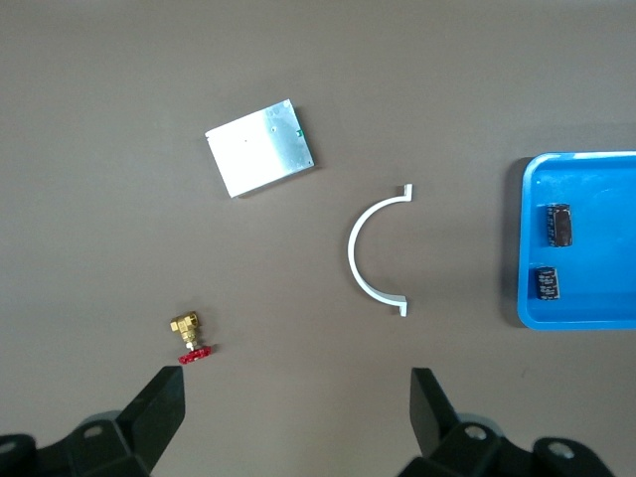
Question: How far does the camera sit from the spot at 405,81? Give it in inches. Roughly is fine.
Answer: Roughly 22 in.

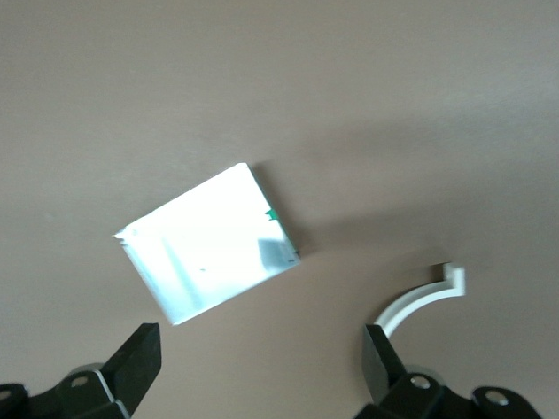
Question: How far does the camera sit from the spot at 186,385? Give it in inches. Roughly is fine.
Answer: Roughly 14 in.

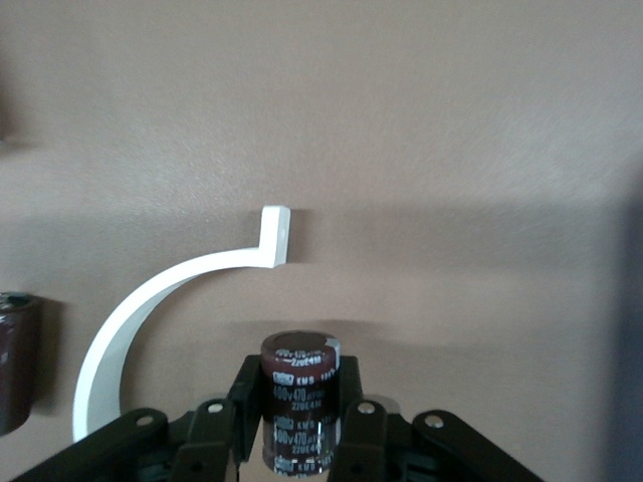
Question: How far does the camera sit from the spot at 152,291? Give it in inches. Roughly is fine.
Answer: Roughly 6 in.

